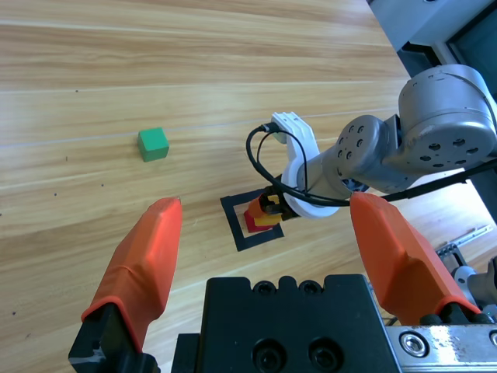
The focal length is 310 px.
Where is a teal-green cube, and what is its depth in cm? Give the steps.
Pixel: (152, 141)
Edges: (149, 129), (157, 158)
Apparent size = sqrt((157 - 149)**2 + (158 - 129)**2) = 30 px
Physical size ~ 5.1 cm
Depth = focal length * physical size / apparent size = 310 * 5.1 / 30 = 52.7 cm
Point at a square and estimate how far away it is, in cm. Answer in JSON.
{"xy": [244, 242], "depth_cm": 55.0}
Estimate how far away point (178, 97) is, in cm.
61.3
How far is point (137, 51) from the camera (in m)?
0.618
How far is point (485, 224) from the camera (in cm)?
84.1
